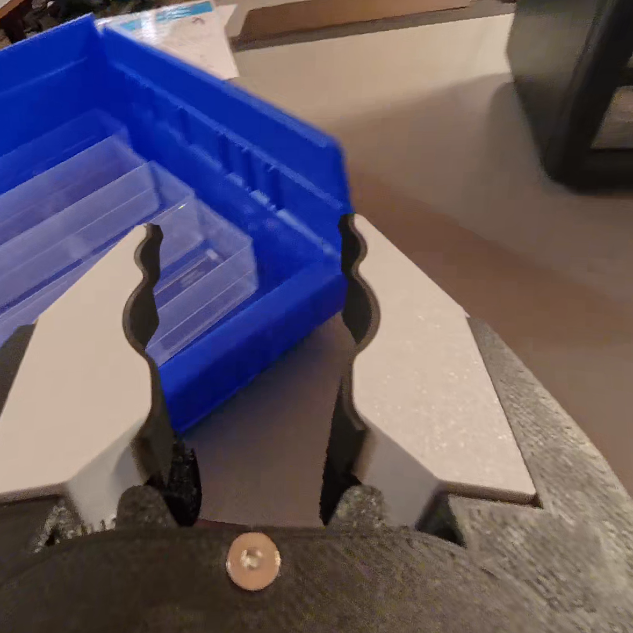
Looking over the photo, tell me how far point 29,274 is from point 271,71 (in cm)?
30.8

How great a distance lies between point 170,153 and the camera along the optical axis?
282 mm

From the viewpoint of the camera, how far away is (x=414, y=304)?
10.1 centimetres

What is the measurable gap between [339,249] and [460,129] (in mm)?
199

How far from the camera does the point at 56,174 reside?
0.940ft

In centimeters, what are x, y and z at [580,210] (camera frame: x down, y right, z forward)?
(-6.4, 14.9, 27.1)

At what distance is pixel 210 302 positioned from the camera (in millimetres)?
227

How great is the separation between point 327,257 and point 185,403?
87 millimetres

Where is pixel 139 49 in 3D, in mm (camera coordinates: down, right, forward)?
(-171, -113, 246)

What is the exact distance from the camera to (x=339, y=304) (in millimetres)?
208

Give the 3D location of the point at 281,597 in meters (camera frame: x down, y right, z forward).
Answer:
(0.030, -0.004, 0.051)

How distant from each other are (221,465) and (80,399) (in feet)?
0.445

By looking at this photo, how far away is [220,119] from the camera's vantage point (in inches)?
8.51

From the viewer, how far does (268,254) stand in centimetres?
24.0

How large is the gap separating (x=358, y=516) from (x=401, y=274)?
0.061 metres

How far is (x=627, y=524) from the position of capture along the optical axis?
0.222 feet

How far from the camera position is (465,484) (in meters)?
0.069
